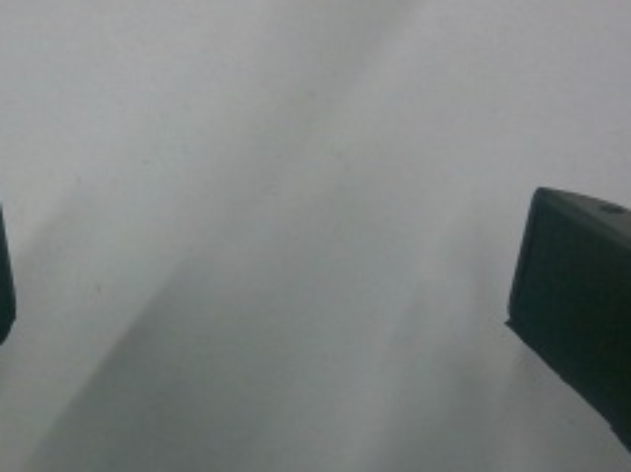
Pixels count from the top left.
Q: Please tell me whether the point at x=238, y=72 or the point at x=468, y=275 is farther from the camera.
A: The point at x=238, y=72
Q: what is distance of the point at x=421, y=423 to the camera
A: Around 10.9 centimetres
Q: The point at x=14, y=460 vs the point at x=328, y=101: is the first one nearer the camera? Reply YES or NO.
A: YES
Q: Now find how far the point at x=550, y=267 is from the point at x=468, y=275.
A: Around 3.2 centimetres
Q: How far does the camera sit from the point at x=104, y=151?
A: Around 13.3 centimetres
